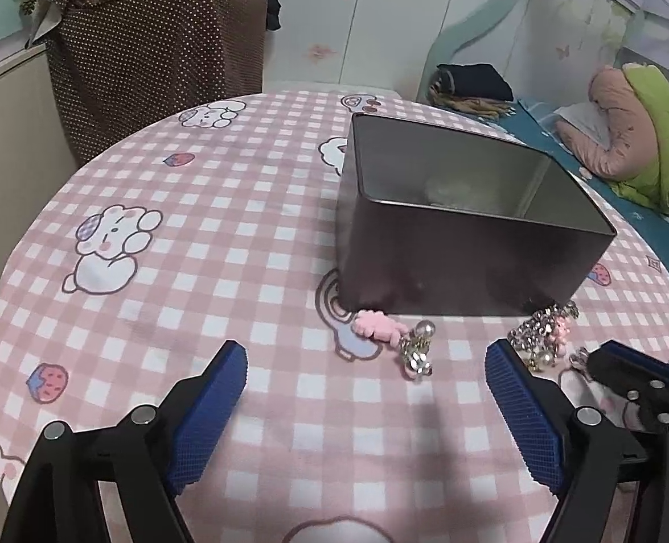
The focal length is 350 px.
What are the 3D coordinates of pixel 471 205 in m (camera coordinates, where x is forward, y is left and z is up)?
(0.244, -0.101, 0.049)

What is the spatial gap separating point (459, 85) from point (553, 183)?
1.276m

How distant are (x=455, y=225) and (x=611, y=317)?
0.542 ft

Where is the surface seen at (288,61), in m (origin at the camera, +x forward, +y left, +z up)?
(1.333, 0.222, 0.910)

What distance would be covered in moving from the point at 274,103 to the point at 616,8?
210.4 cm

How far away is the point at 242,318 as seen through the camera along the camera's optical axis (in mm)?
170

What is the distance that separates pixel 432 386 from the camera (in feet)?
0.506

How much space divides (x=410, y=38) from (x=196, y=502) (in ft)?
5.492

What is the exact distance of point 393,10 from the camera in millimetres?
1190

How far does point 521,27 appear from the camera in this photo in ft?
3.976

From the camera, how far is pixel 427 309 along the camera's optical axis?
7.09 inches

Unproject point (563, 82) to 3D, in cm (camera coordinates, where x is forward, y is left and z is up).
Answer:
(141.1, -122.6, 102.4)

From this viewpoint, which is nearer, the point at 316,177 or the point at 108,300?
the point at 108,300

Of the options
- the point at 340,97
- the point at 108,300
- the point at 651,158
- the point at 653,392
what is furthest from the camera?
the point at 651,158

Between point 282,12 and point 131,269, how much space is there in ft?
4.789

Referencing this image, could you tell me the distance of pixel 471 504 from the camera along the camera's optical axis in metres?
0.114

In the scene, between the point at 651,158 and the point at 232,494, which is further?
the point at 651,158

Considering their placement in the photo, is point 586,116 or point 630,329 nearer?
point 630,329

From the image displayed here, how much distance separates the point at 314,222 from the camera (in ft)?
0.746

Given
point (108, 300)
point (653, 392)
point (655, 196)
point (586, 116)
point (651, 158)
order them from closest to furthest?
1. point (653, 392)
2. point (108, 300)
3. point (651, 158)
4. point (655, 196)
5. point (586, 116)

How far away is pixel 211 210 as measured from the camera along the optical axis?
0.223 meters

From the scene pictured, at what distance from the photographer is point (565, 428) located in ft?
0.216

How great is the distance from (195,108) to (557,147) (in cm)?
146.9
